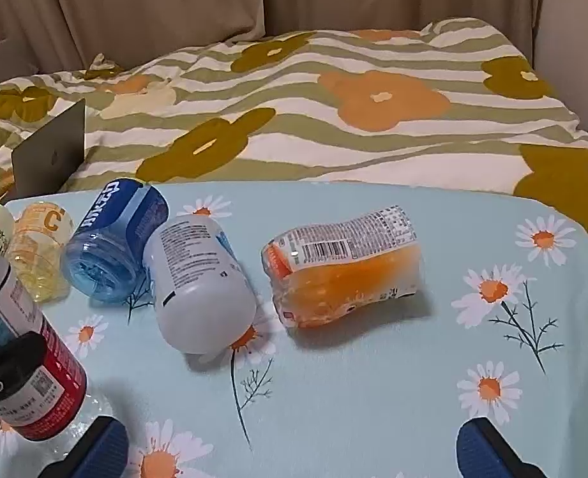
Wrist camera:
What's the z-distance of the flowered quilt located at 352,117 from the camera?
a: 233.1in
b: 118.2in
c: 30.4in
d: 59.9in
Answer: c
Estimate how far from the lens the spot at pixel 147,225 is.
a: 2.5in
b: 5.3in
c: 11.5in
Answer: c
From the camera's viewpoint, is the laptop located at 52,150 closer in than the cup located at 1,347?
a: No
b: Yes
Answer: a
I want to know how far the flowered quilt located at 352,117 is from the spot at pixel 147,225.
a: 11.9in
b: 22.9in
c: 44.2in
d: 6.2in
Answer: b
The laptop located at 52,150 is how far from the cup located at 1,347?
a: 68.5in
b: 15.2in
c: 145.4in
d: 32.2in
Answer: d
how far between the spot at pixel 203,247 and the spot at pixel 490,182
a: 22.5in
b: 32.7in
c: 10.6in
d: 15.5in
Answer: d
